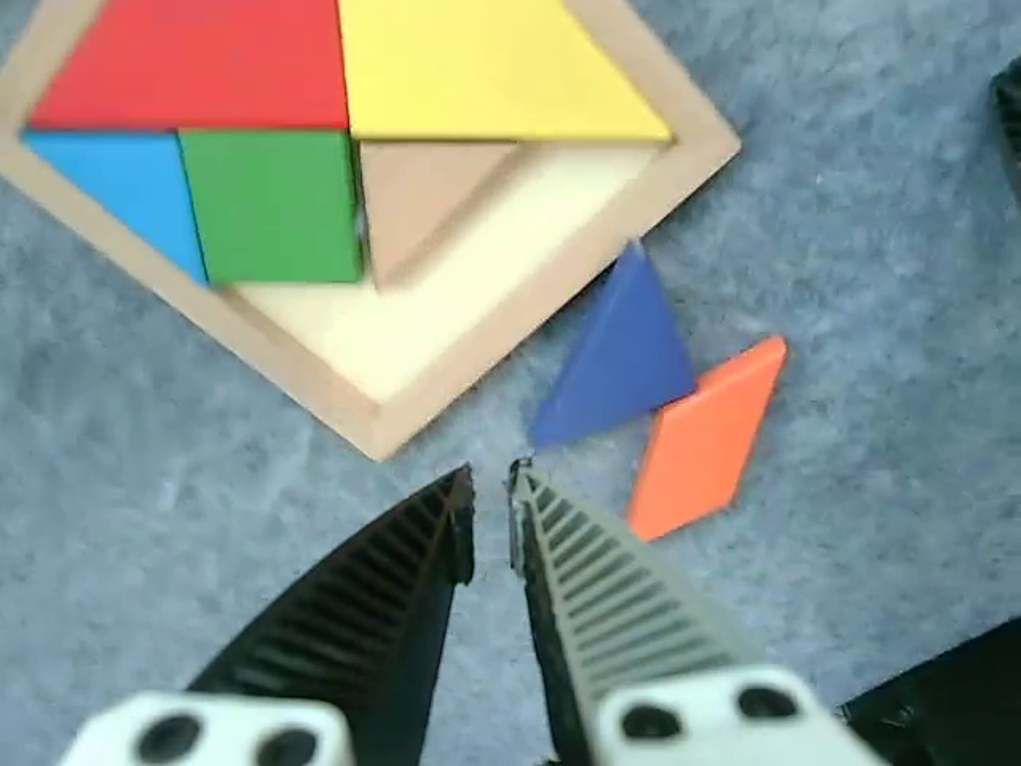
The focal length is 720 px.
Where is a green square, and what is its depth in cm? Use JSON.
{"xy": [275, 203], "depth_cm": 15.9}
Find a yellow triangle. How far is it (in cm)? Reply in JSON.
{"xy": [495, 71], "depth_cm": 14.6}
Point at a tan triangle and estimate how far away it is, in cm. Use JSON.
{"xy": [420, 187], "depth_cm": 15.8}
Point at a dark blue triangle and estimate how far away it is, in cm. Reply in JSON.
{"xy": [629, 366], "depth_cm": 17.6}
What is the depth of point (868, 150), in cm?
16.2
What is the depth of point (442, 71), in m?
0.15
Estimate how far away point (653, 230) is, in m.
0.17
